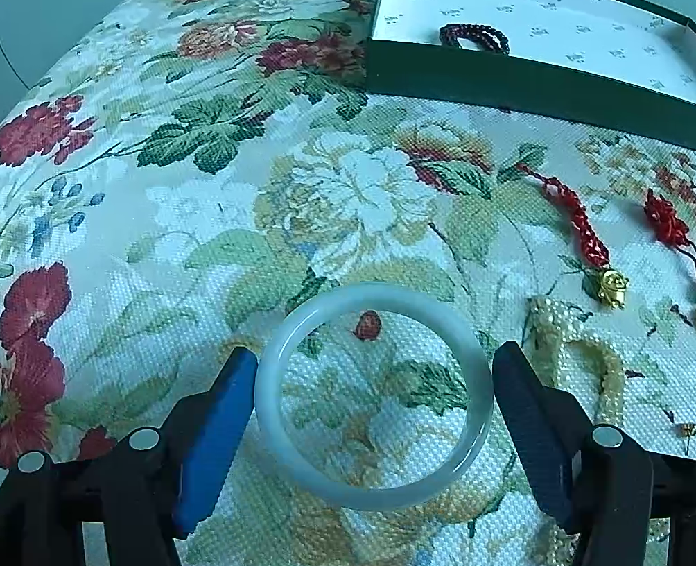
Operator: I need the actual distance from pixel (334, 297) to pixel (334, 180), not the on-screen one.
(A) 8.0 cm
(B) 16.7 cm
(C) 3.8 cm
Robot: A
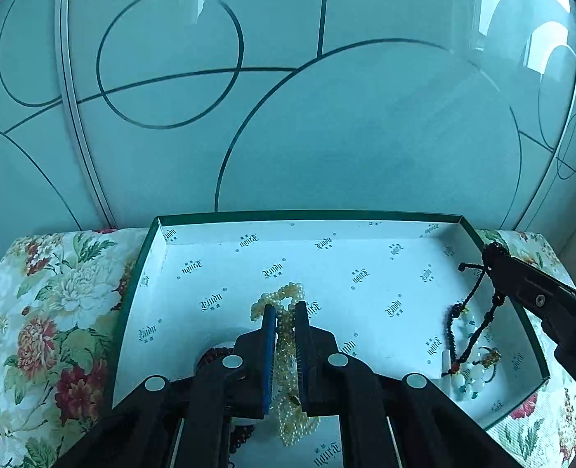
Operator: I need the actual distance from pixel (279, 97) to pixel (267, 216), not the on-screen one.
(A) 5.4 cm
(B) 50.9 cm
(C) 11.4 cm
(D) 24.1 cm
Robot: C
